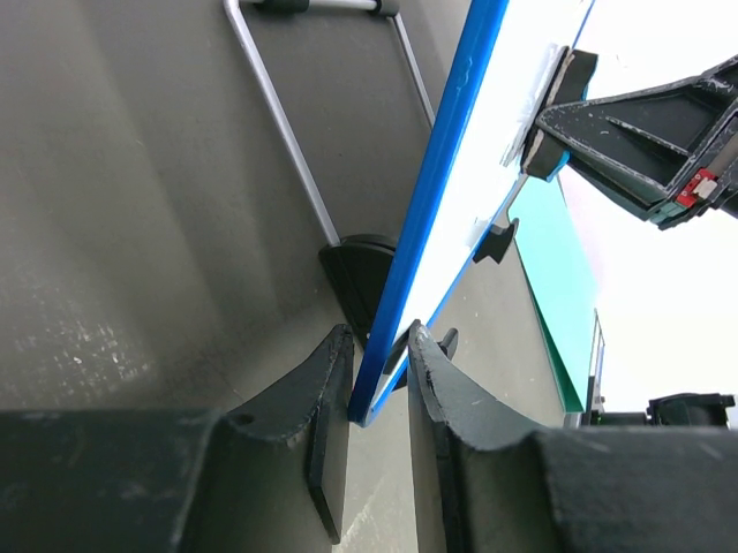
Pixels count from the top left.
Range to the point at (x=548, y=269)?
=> Around 51 cm.
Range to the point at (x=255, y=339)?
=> Around 14 cm.
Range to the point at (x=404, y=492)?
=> Around 20 cm.
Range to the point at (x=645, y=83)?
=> Around 66 cm.
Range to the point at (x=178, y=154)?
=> Around 13 cm.
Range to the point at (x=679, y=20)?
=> Around 62 cm.
